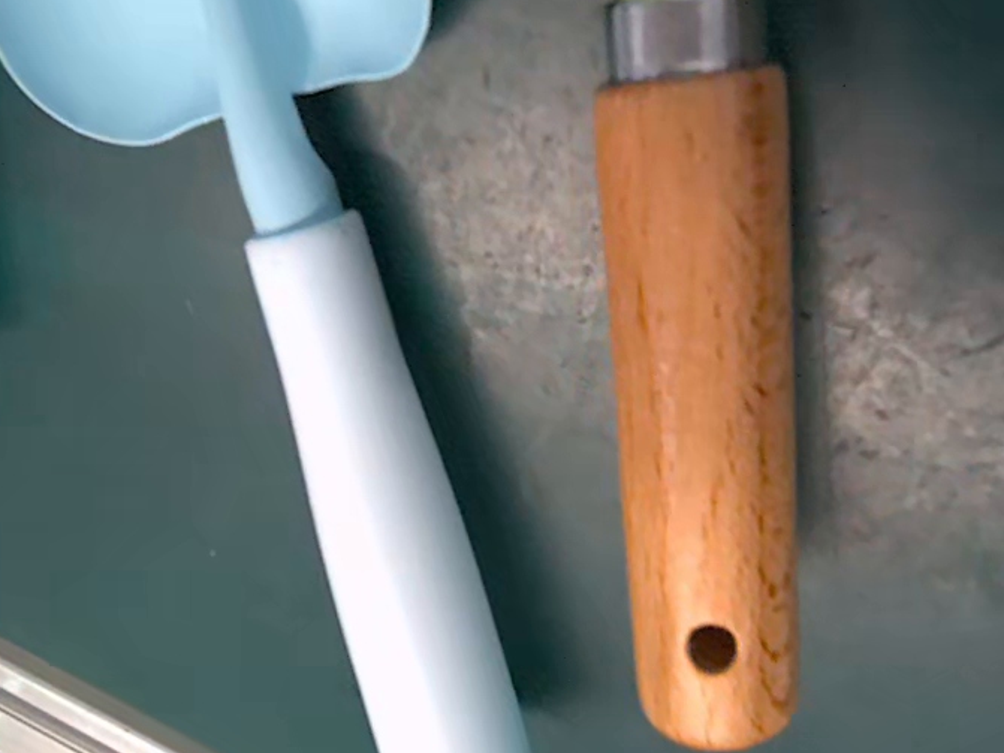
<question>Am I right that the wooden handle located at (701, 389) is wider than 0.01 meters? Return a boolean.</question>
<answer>True</answer>
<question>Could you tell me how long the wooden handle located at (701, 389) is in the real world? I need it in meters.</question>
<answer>The actual length of the wooden handle located at (701, 389) is close to 0.077 meters.</answer>
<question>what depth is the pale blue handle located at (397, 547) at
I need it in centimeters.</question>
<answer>Measured from the camera, the pale blue handle located at (397, 547) is 15.3 centimeters away.</answer>
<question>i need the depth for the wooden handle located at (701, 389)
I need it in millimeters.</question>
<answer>The estimated depth of the wooden handle located at (701, 389) from the camera is 119 millimeters.</answer>
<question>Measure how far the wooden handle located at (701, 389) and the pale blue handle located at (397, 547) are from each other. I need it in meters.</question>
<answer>From the wooden handle located at (701, 389) to the pale blue handle located at (397, 547) it is 0.056 meters.</answer>
